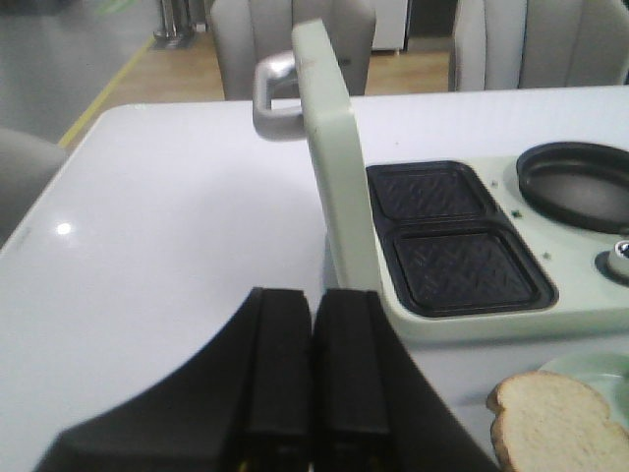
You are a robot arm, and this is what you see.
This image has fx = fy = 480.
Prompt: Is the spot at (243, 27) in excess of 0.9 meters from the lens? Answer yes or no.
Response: yes

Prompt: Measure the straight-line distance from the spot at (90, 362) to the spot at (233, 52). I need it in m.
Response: approximately 1.190 meters

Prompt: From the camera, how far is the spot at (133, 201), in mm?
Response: approximately 642 millimeters

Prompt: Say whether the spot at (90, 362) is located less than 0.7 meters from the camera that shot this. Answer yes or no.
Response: yes

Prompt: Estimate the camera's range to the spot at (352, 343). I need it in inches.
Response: approximately 3.6 inches

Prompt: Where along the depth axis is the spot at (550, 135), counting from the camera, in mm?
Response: approximately 765 millimeters

